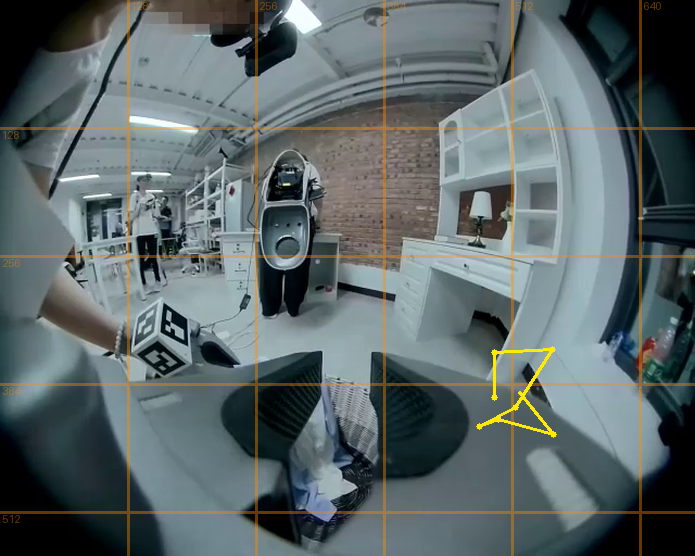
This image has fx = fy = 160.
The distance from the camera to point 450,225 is 1.33 m.
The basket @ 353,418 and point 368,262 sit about 1.68 m from each other.
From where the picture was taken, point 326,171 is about 1.97 m away.
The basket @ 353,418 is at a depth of 0.35 m.
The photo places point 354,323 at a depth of 1.36 m.
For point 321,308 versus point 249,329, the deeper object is point 321,308.
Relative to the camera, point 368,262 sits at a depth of 1.94 m.
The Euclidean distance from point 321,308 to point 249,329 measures 0.68 m.
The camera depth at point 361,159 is 1.74 m.
